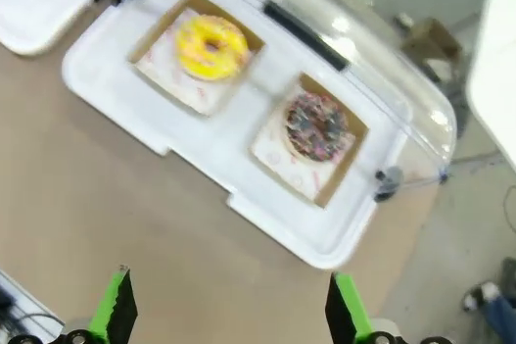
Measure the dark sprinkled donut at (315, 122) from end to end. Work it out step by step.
Actual size ≈ 9.0 cm
Edge pixels: (316, 94), (316, 161)
Apparent size = 161 - 94 = 67 px
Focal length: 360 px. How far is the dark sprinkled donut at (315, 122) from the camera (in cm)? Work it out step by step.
Distance = focal length · actual size / apparent size = 360 · 9.0 / 67 = 48.4 cm
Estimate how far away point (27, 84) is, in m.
0.43
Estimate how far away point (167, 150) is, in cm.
45.6
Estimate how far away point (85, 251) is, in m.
0.43
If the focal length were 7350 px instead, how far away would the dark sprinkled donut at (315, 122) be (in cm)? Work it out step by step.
Distance = focal length · actual size / apparent size = 7350 · 9.0 / 67 = 987.3 cm
